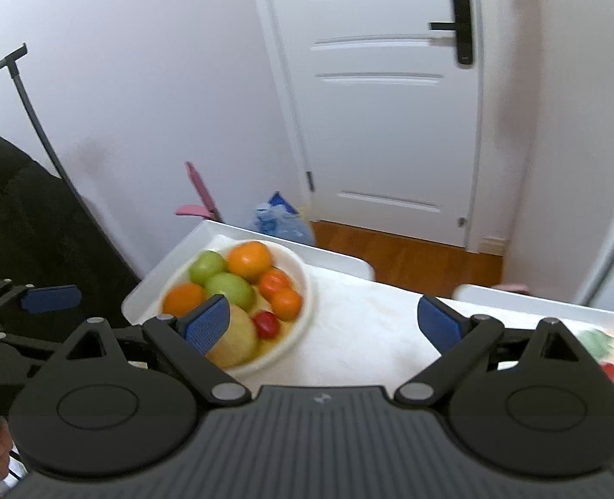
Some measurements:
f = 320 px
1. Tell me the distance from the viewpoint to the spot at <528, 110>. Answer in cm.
Approximately 79.7 cm
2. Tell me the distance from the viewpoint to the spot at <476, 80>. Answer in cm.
Approximately 83.5 cm
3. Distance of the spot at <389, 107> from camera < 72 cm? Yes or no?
No
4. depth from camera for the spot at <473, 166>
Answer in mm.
Approximately 1056 mm
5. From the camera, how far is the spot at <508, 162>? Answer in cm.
Approximately 96.7 cm
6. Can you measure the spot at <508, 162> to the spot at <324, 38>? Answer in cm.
Approximately 82.3 cm
